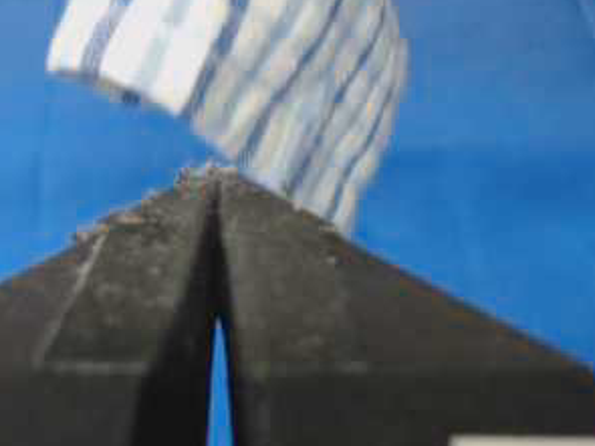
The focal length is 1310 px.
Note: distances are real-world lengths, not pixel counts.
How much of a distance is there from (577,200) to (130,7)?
31.9 cm

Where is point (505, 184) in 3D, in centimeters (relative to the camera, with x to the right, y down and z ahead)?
(9.2, -1.7, 59.0)

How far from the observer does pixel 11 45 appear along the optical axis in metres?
0.676

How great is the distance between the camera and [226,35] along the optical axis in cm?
31.8

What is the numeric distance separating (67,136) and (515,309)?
0.226 meters

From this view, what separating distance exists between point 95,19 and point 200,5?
2.6 cm

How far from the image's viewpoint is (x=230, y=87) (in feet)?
1.052

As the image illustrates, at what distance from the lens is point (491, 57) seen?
0.671 m

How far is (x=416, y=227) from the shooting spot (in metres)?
0.567

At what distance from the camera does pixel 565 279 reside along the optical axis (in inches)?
21.36

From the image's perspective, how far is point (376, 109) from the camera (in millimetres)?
380

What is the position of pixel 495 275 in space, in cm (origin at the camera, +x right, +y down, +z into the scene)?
(8.1, 2.1, 54.4)

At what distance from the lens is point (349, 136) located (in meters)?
0.369

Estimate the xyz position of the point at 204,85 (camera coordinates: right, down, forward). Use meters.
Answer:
(-0.022, -0.033, 0.315)

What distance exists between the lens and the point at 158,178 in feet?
1.939
